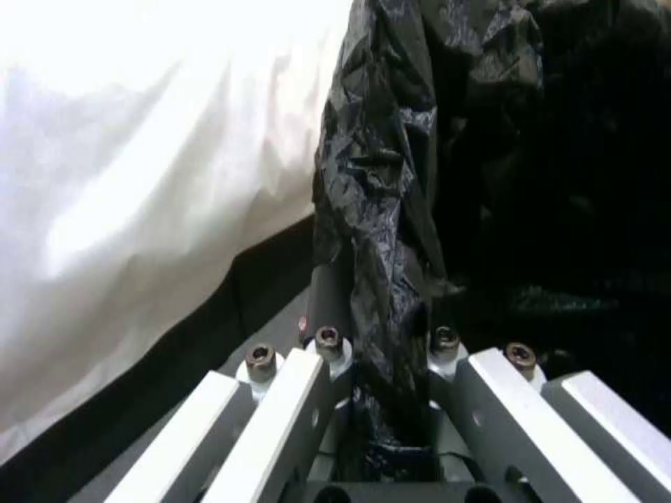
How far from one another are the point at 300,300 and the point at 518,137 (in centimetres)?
38.2

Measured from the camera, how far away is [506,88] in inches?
5.74

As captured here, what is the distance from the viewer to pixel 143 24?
0.22m

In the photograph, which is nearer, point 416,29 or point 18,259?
point 416,29

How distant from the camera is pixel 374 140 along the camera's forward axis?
120mm

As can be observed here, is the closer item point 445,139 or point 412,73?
point 412,73

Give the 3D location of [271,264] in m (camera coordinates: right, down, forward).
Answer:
(-0.081, 0.008, 0.419)

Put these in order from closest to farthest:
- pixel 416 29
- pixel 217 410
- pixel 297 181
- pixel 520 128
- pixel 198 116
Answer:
pixel 217 410 → pixel 416 29 → pixel 520 128 → pixel 198 116 → pixel 297 181

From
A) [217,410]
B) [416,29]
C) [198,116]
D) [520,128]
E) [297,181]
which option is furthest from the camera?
[297,181]

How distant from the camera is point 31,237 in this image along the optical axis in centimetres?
18.5

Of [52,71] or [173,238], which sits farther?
[173,238]

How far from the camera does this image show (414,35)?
4.74 inches

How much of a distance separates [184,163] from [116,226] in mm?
54

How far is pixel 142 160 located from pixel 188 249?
60 mm

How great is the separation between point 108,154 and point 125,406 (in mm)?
189

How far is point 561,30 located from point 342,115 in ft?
0.34

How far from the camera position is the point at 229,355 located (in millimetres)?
415

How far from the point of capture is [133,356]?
0.920 ft

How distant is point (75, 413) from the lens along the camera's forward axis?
0.27m

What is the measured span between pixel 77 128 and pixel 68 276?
6.6cm

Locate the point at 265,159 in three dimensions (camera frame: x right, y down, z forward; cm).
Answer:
(-6.3, -6.2, 29.7)

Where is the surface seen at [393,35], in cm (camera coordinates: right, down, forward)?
(2.0, -5.8, 12.0)

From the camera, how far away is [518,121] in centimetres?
15.3
